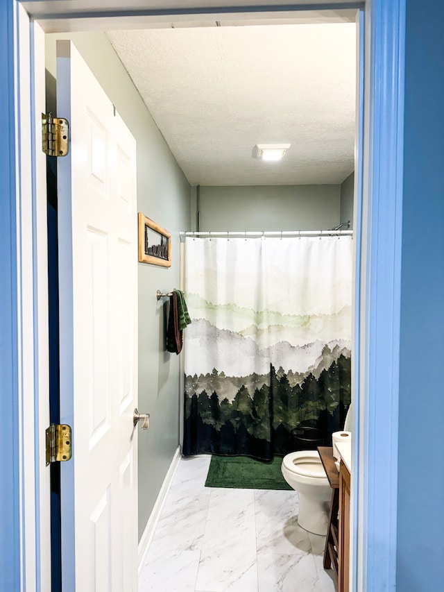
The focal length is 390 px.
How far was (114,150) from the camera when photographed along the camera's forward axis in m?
1.27

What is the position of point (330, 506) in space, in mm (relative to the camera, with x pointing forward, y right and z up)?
(2160, 597, -1159)

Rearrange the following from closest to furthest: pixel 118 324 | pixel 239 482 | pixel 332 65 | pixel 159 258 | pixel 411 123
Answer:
pixel 411 123, pixel 118 324, pixel 332 65, pixel 159 258, pixel 239 482

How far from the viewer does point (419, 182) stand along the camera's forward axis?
71 centimetres

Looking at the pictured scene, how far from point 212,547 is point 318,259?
219 centimetres

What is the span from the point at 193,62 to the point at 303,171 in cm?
194

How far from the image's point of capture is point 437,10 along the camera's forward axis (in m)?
0.70

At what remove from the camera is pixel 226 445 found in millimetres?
3402

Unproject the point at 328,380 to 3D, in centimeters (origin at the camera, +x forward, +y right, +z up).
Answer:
(332, 90, -71)

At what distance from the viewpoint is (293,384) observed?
3354 mm

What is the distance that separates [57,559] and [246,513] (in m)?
1.77

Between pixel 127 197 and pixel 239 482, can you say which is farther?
pixel 239 482

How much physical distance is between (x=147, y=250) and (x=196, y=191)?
6.59 ft

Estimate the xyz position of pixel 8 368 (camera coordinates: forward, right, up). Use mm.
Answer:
(789, -428, -145)

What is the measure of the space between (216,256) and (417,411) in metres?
2.68

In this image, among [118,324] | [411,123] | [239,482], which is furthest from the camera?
[239,482]

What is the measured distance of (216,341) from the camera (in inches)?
132

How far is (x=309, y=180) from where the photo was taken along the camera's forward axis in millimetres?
3789

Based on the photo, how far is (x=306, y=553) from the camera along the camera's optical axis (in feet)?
7.06

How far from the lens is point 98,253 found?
1124mm

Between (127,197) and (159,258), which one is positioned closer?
(127,197)

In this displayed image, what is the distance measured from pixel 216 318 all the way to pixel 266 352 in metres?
0.51

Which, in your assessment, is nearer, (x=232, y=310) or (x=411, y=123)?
(x=411, y=123)
